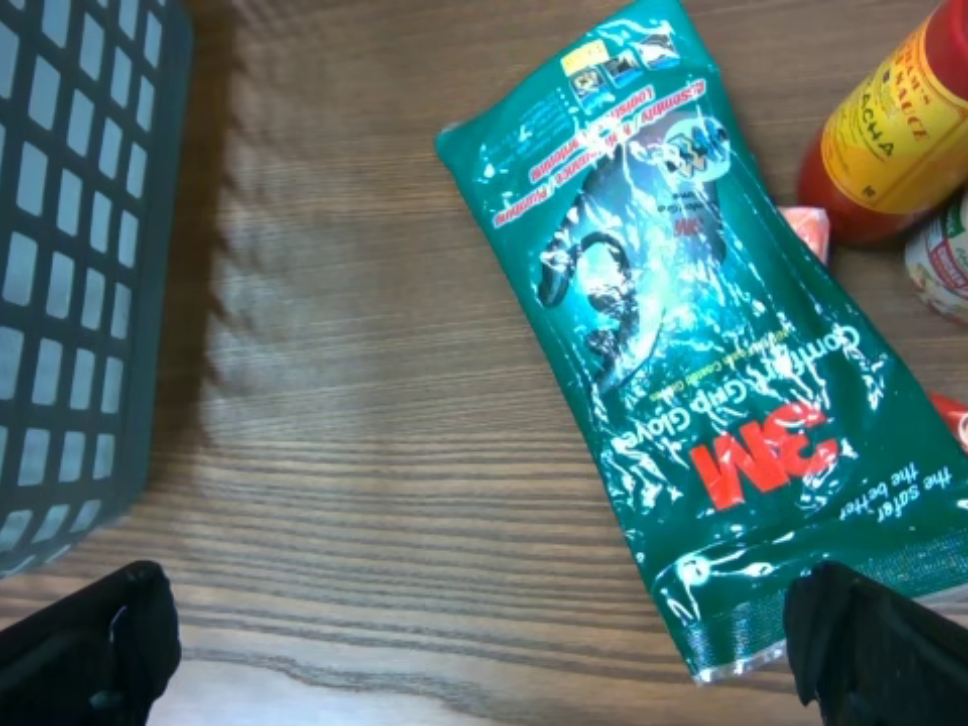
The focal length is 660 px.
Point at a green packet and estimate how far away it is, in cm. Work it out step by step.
Pixel: (783, 464)
Edge pixels: (588, 445), (835, 285)
Size in the image = sqrt((835 - 588)^2 + (445 - 285)^2) = 294 px
Physical size ≈ 12.6 cm
Distance = focal length * physical size / size in the image = 660 * 12.6 / 294 = 28.3 cm
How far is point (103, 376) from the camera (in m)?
0.300
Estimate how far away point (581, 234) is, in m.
0.311
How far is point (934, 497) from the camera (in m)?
0.249
